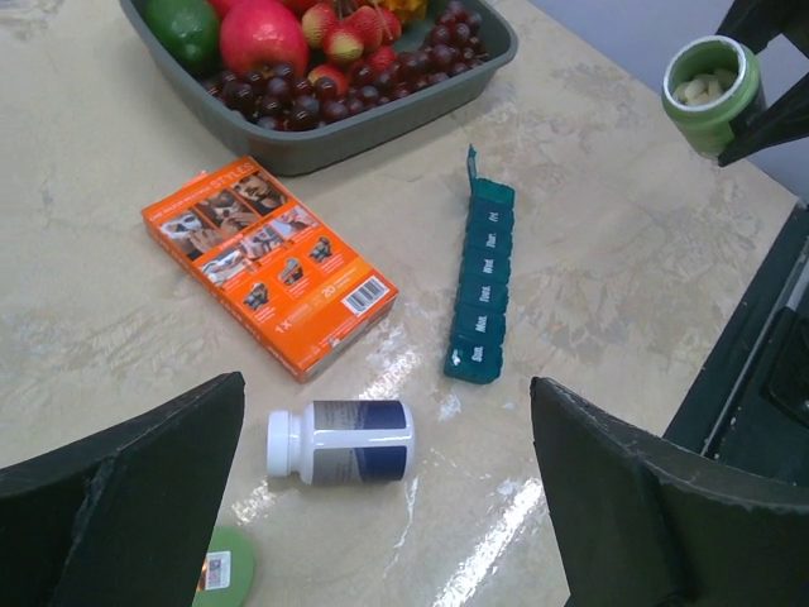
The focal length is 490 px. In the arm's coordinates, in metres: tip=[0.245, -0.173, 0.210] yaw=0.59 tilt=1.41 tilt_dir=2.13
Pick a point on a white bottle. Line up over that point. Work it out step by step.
White bottle: at (344, 441)
Spot straight below the gripper: (334, 511)
Offset right in the picture: about -0.001 m
Offset up in the picture: about 0.029 m
Picture right, in the arm's axes = (cos(yaw), sin(yaw)) = (cos(0.59), sin(0.59)) = (0.831, 0.556)
Picture up, in the arm's axes = (-sin(yaw), cos(yaw)) = (-0.556, 0.831)
Move = offset right * picture right + offset up * picture up = -0.001 * (0.831, 0.556) + 0.029 * (-0.556, 0.831) = (-0.017, 0.024) m
New position = tip + move = (0.245, -0.173) + (-0.017, 0.024) = (0.228, -0.149) m
Distance to move = sqrt((-0.017)^2 + 0.024^2) = 0.029 m
Lined up to begin with (within 0.02 m)? 0.029 >= 0.02, so no
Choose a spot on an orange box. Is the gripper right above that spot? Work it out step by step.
Orange box: at (279, 271)
Spot straight below the gripper: (334, 511)
Offset right in the picture: about -0.055 m
Offset up in the picture: about 0.158 m
Picture right, in the arm's axes = (cos(yaw), sin(yaw)) = (cos(0.59), sin(0.59)) = (0.831, 0.556)
Picture up, in the arm's axes = (-sin(yaw), cos(yaw)) = (-0.556, 0.831)
Move = offset right * picture right + offset up * picture up = -0.055 * (0.831, 0.556) + 0.158 * (-0.556, 0.831) = (-0.134, 0.101) m
New position = tip + move = (0.245, -0.173) + (-0.134, 0.101) = (0.111, -0.072) m
Distance to move = sqrt((-0.134)^2 + 0.101^2) = 0.168 m
Lined up (within 0.02 m)? 0.168 >= 0.02, so no
